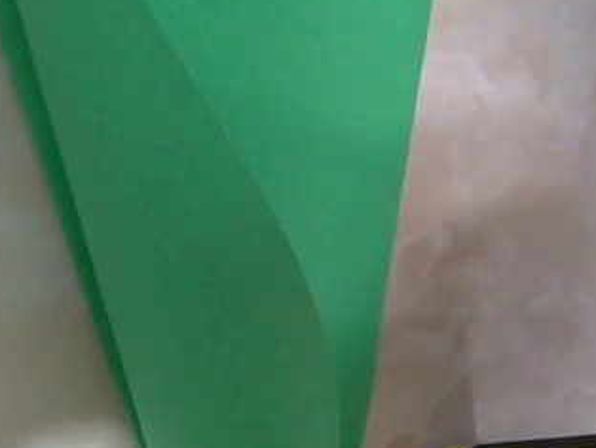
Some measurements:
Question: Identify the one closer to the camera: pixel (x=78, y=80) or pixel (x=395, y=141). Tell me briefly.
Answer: Of pixel (x=395, y=141) and pixel (x=78, y=80), the one nearer the lens is pixel (x=78, y=80).

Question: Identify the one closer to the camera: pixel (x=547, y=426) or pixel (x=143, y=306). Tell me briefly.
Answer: Of pixel (x=143, y=306) and pixel (x=547, y=426), the one nearer the lens is pixel (x=143, y=306).

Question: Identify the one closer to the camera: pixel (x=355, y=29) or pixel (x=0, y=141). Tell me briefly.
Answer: Of pixel (x=0, y=141) and pixel (x=355, y=29), the one nearer the lens is pixel (x=0, y=141).

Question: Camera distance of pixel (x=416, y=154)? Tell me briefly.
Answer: Measured from the camera, pixel (x=416, y=154) is 14.4 cm away.

